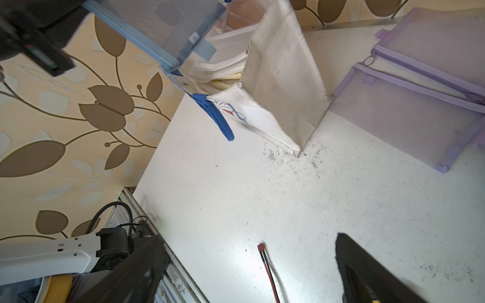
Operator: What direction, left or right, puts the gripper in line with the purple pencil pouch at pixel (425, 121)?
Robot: Hmm, right.
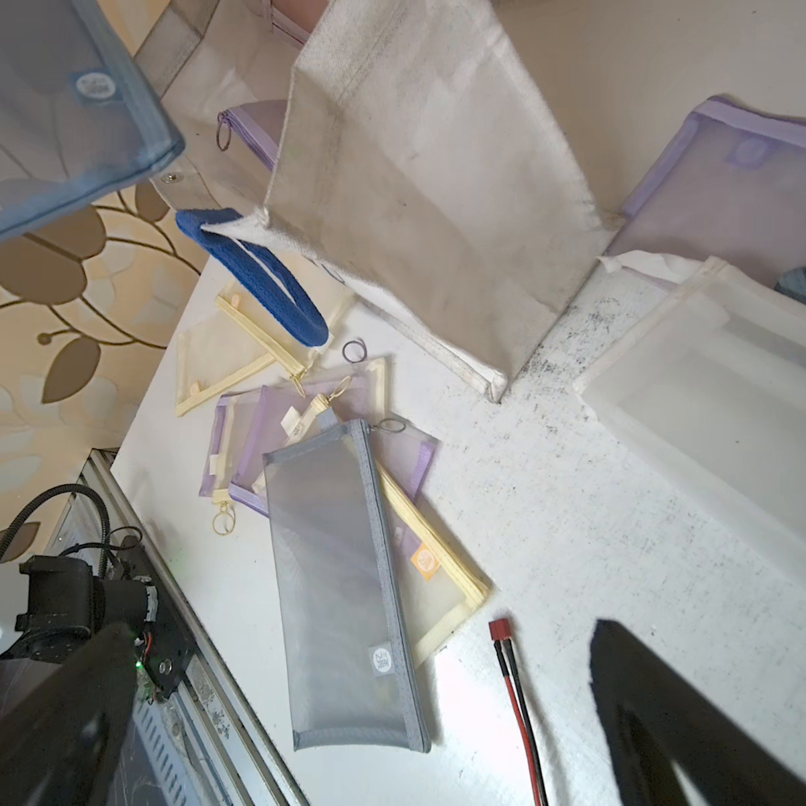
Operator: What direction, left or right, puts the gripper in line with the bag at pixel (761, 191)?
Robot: Hmm, right.
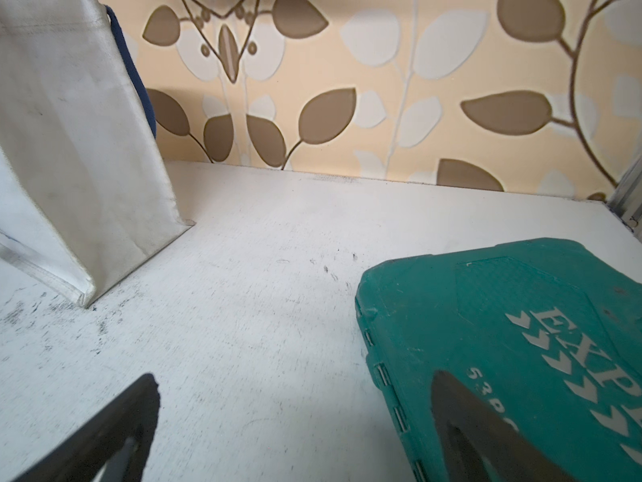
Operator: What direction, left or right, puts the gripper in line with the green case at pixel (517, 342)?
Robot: Hmm, right.
